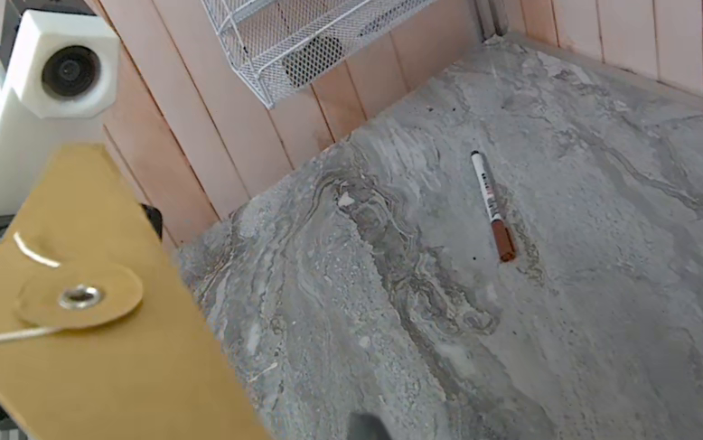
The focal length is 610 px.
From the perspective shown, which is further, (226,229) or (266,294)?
(226,229)

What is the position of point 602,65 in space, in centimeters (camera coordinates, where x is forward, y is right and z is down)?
(71.8, 28.1, -16.9)

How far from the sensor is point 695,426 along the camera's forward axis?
443 mm

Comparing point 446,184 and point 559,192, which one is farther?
point 446,184

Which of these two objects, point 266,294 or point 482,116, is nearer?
point 266,294

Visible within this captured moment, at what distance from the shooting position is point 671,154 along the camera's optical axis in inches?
23.40

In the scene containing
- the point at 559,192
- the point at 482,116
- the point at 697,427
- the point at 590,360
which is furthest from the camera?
the point at 482,116

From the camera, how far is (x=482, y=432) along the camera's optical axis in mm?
482

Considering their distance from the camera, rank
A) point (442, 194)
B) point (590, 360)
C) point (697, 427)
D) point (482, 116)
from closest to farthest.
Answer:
point (697, 427)
point (590, 360)
point (442, 194)
point (482, 116)

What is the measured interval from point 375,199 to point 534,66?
0.851 ft

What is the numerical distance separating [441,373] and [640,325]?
14.9 centimetres

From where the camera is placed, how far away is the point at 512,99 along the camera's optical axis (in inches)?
28.59

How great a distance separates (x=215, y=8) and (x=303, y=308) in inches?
12.30

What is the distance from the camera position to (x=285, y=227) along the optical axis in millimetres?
708

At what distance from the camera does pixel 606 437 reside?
45.4cm

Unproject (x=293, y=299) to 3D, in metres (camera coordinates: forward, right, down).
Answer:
(0.625, -0.063, 0.070)

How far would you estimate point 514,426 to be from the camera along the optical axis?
477 mm

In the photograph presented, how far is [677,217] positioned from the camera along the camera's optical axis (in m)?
0.549

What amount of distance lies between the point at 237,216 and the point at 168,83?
176 millimetres

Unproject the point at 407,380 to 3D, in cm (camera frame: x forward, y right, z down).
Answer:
(52.7, 4.0, 11.6)

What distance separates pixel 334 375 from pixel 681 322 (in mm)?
266

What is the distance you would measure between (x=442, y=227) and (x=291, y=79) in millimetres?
212

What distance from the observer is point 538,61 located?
75.7 cm
